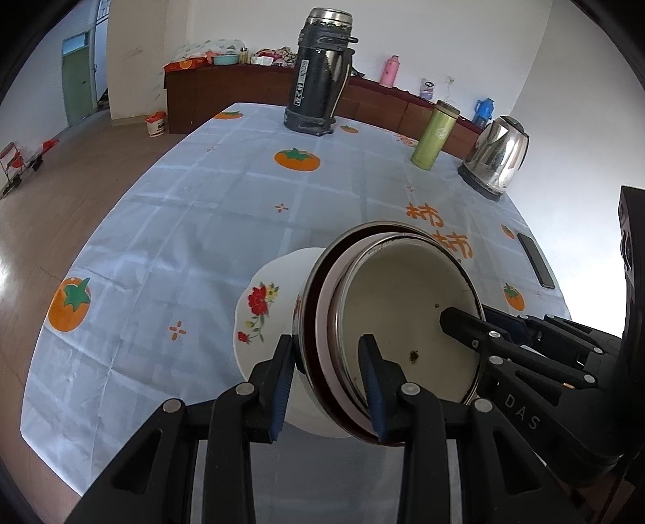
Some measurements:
- estimated 3D distance, the spot at pixel (243, 267) to the spot at pixel (389, 267): 7.2 inches
- distance camera to the spot at pixel (389, 267): 5.8 inches
- the spot at pixel (344, 170)/the spot at pixel (250, 369) closer to camera: the spot at pixel (250, 369)
- camera-to-spot at pixel (257, 279) distance: 8.4 inches
- depth at the spot at pixel (243, 267): 10.7 inches
- measured distance the spot at pixel (344, 170) to the spot at pixel (198, 415): 18.1 inches
- the spot at pixel (198, 415) depth value: 2.6 inches
- line length the spot at pixel (250, 369) to the spot at pixel (257, 279): 3.1 inches
